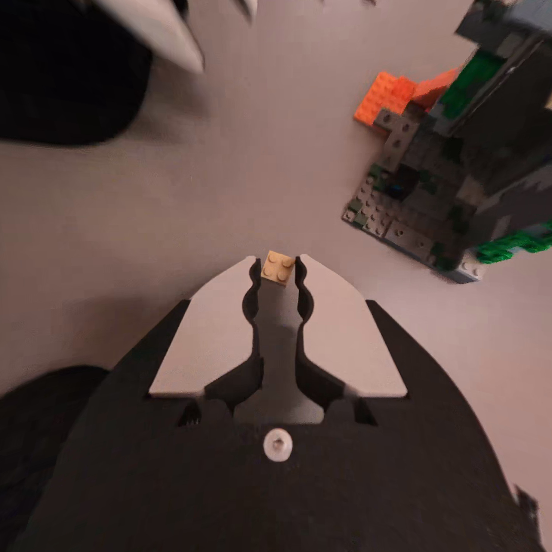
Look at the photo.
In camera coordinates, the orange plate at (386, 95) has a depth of 19.2 cm.
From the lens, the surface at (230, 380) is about 6.7 cm away.
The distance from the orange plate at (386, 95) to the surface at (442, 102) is 4.6 cm.
